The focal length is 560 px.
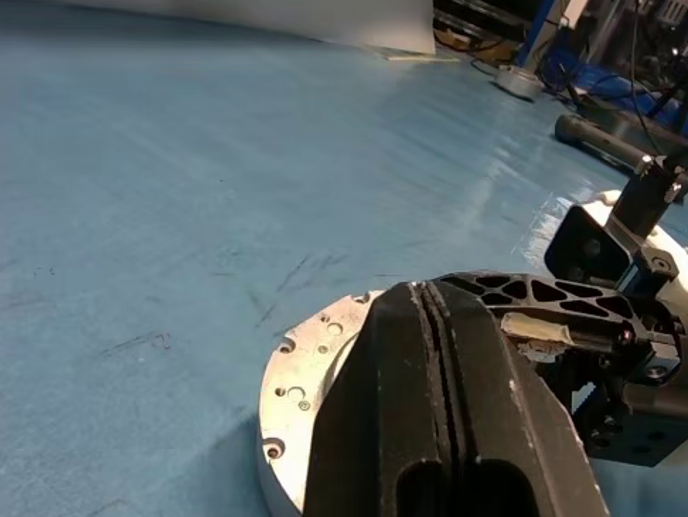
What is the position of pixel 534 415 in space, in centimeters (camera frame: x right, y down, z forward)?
(2.3, 1.9, 6.7)

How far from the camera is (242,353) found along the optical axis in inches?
8.79

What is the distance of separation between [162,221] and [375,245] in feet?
0.403

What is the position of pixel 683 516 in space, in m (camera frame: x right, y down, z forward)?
(0.140, 0.107, 0.223)

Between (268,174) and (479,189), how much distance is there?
0.208 m

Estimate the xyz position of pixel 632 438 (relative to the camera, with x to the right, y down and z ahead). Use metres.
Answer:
(0.095, 0.059, 0.178)

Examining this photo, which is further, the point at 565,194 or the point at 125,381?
the point at 565,194

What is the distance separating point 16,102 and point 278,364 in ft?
0.887

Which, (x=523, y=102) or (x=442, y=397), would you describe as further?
(x=523, y=102)

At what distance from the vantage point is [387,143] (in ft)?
1.689

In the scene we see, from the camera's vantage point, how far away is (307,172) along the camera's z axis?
397mm

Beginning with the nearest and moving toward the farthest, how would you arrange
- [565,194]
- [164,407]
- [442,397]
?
[442,397], [164,407], [565,194]

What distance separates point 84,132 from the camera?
336 mm

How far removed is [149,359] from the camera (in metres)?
0.205

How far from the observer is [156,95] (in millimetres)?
423

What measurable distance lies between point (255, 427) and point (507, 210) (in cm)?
33.8

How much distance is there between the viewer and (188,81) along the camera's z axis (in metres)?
0.473

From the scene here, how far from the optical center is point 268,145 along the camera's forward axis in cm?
41.5

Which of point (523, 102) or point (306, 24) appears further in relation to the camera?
point (523, 102)

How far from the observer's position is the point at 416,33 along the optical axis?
1001 millimetres

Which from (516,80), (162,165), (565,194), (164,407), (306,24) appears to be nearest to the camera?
(164,407)

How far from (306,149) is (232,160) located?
0.079m

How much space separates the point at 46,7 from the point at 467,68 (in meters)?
0.798
